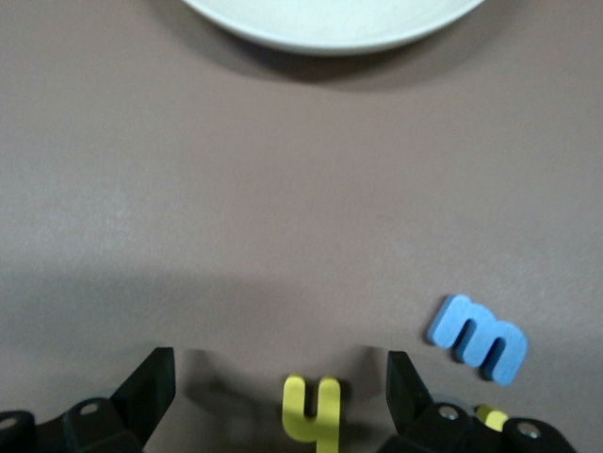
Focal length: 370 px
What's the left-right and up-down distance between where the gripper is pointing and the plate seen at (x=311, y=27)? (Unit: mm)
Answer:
right: 14 mm, up: 160 mm
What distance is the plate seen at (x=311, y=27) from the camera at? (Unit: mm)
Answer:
179 mm
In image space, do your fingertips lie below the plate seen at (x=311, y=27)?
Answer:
yes
